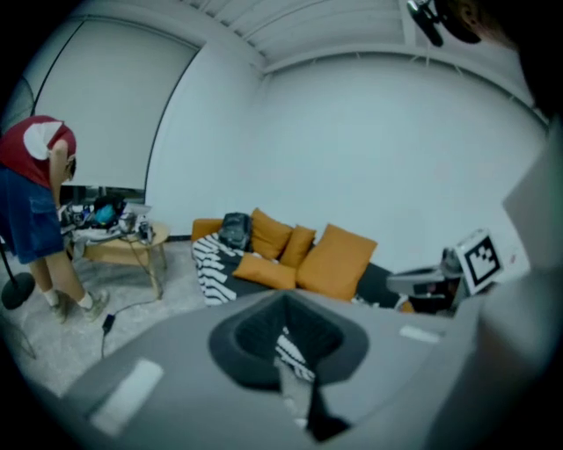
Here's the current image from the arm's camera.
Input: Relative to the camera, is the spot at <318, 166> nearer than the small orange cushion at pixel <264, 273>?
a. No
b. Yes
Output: a.
